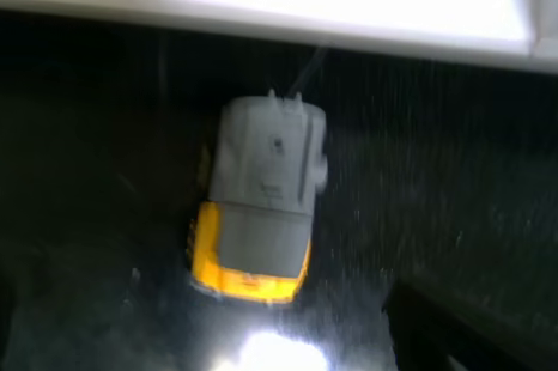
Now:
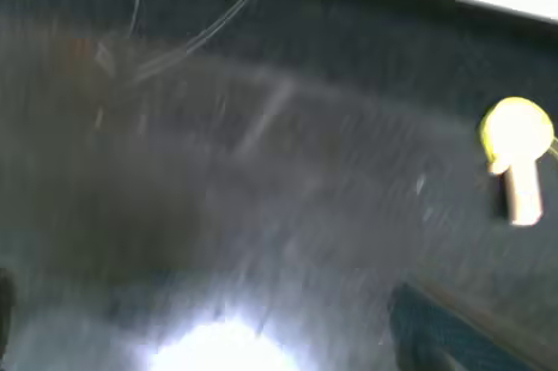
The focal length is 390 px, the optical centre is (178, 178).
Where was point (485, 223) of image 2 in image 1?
out of view
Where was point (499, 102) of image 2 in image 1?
out of view
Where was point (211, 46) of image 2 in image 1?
hidden
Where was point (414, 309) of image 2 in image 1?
on the gripper
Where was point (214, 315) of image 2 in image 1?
out of view
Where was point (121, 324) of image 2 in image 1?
out of view
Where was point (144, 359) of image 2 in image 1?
out of view
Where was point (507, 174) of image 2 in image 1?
out of view
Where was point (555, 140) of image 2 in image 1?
out of view
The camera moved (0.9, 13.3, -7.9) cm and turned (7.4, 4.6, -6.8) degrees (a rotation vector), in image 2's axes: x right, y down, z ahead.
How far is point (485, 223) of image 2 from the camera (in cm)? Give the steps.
Same point in image 1: out of view, so can't triangulate
Depth by eye ~ 30.6 cm
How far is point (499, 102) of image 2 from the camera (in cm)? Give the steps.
Same point in image 1: out of view, so can't triangulate
Depth by eye ~ 33.4 cm
